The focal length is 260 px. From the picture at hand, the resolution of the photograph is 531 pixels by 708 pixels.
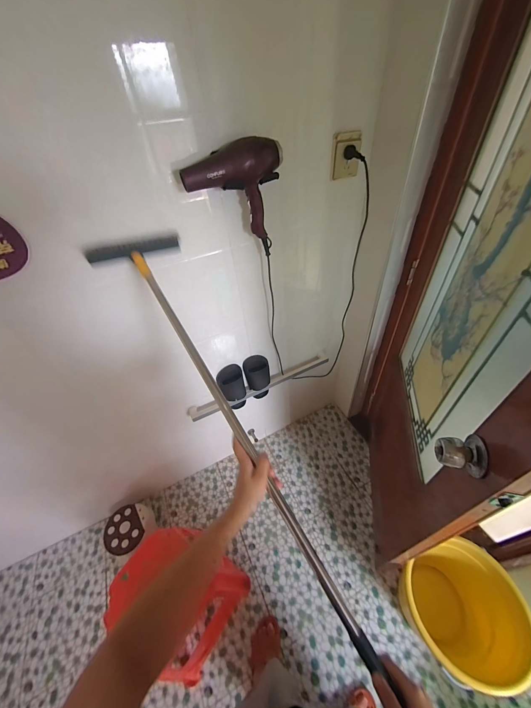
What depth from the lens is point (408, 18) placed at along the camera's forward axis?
0.567 metres

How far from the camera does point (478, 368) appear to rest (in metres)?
0.511

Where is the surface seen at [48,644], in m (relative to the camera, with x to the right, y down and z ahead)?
(-0.895, 1.193, 1.143)

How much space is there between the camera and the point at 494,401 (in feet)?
1.466

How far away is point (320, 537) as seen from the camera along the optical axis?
1.262m

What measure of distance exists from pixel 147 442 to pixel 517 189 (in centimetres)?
170.9

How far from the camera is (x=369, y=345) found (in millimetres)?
1307

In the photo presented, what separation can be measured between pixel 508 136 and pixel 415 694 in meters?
0.900

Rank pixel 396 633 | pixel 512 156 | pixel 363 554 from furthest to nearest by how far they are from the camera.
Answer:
pixel 363 554, pixel 396 633, pixel 512 156

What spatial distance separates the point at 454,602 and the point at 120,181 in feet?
6.100

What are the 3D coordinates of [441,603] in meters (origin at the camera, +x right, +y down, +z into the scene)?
(0.748, 1.054, 1.147)

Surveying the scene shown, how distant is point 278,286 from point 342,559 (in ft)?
4.078

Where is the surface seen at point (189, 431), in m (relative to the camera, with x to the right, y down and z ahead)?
(-0.435, 0.438, 1.523)

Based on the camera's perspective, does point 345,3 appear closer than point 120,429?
Yes

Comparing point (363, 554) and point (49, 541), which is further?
point (49, 541)

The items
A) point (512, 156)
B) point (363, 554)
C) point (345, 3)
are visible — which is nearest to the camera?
point (512, 156)

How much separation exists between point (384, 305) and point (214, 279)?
734 mm

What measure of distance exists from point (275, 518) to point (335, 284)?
116.3cm

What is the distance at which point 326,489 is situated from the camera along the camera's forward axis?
4.629ft

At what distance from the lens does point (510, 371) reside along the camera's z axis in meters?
0.416

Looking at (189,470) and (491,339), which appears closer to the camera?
(491,339)

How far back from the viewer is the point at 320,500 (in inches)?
54.32

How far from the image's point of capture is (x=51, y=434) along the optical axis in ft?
4.227
